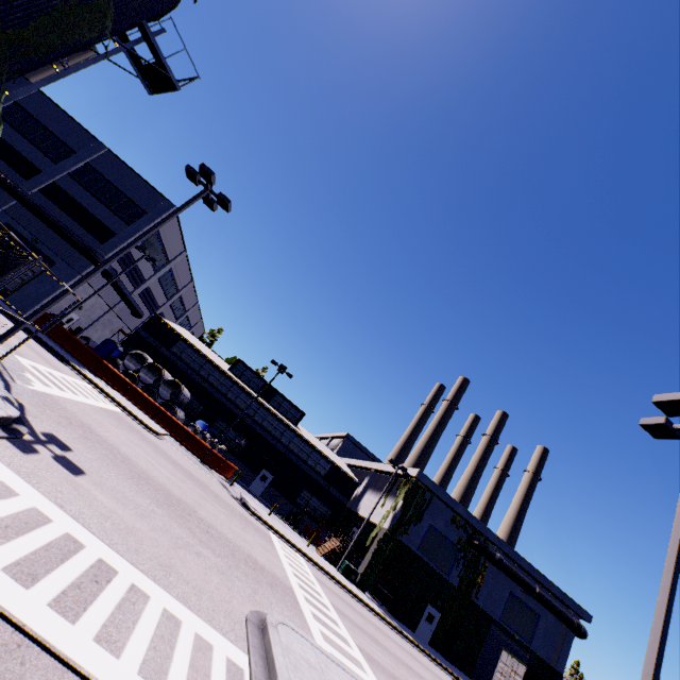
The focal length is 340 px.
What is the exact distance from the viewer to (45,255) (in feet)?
91.4

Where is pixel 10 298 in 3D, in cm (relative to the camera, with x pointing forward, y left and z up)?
(2595, 2518, 320)

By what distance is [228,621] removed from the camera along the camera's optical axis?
7.21 meters

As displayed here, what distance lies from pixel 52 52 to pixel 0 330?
13.4 m

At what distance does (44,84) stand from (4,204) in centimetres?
2446

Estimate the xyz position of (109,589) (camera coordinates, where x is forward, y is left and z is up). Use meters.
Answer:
(5.29, 3.58, -3.88)

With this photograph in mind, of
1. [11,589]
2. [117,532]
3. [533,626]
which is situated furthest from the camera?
[533,626]

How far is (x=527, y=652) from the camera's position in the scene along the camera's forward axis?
30.6 meters

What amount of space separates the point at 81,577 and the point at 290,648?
4.88 m

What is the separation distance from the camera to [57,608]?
423cm

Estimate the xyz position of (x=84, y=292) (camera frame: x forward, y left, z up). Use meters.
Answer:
(29.98, 22.54, 4.17)

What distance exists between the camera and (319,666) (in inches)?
304

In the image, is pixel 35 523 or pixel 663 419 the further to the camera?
pixel 663 419

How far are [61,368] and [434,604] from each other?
3359cm

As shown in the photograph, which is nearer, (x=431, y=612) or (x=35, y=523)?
(x=35, y=523)

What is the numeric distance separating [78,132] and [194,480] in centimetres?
3341

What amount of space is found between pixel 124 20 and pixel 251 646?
17235mm

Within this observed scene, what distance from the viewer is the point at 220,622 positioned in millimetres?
6902

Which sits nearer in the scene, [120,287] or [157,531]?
[157,531]

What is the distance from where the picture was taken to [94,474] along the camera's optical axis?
898cm

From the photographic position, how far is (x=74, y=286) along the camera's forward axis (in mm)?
12312

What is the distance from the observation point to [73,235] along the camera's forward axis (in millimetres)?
27219

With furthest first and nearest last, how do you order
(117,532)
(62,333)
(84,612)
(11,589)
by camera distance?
(62,333) > (117,532) > (84,612) > (11,589)
